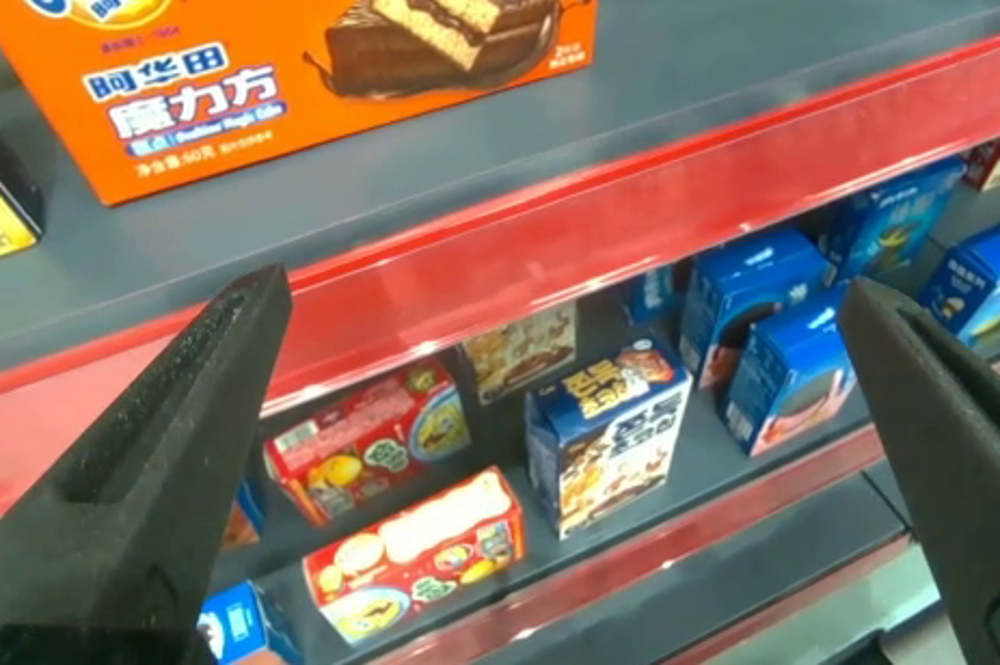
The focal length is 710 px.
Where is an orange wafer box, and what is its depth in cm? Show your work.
Pixel: (281, 37)
Endpoints: (16, 72), (566, 72)
Apparent size = 566 - 16 = 550 px
True size ≈ 15.9 cm
Depth = focal length * true size / apparent size = 710 * 15.9 / 550 = 20.5 cm
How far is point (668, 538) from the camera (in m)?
0.531
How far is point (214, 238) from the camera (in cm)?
19.9
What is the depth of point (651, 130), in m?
0.211
